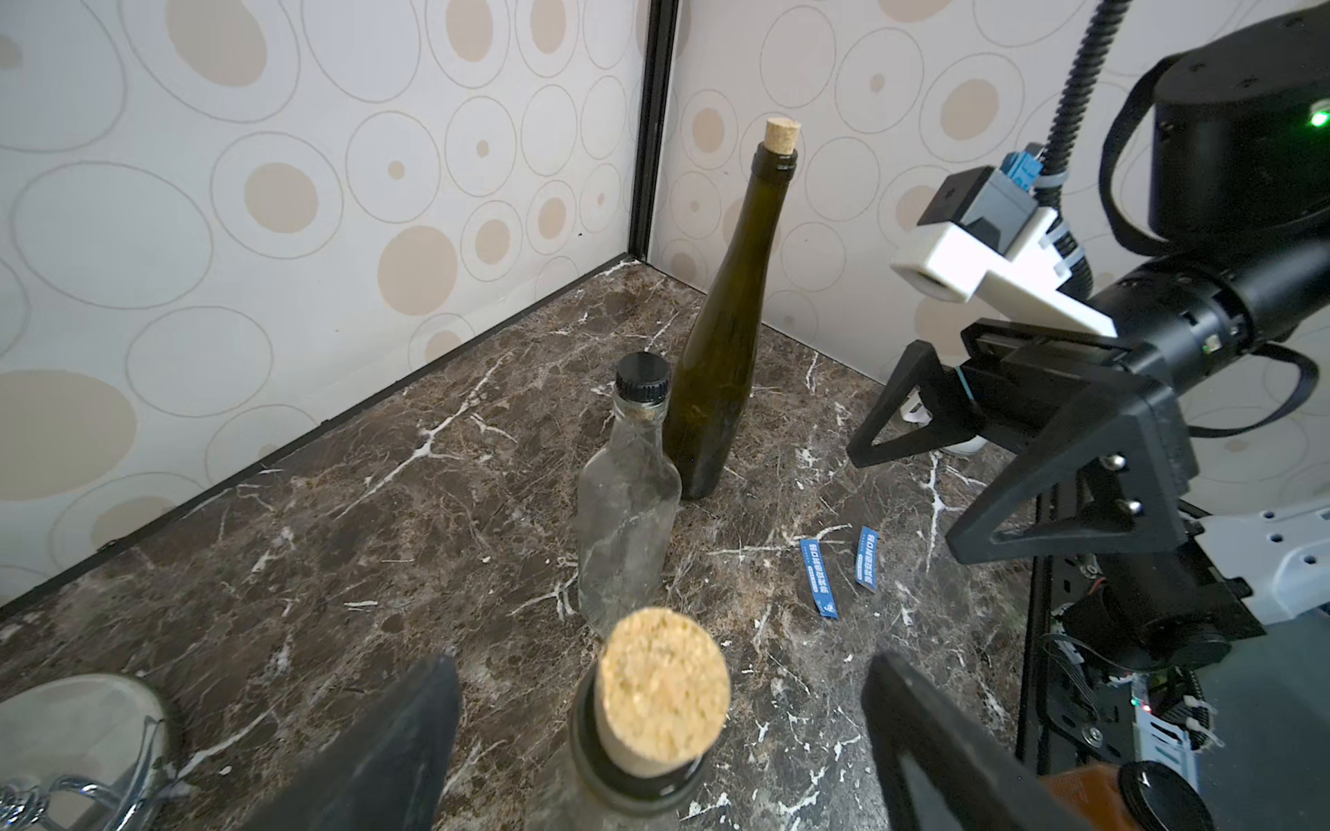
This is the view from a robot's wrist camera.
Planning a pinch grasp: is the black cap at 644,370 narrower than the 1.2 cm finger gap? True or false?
False

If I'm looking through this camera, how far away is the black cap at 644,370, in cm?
23.4 cm

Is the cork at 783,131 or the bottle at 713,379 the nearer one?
The cork

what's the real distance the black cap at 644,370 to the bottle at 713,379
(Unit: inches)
7.1 in

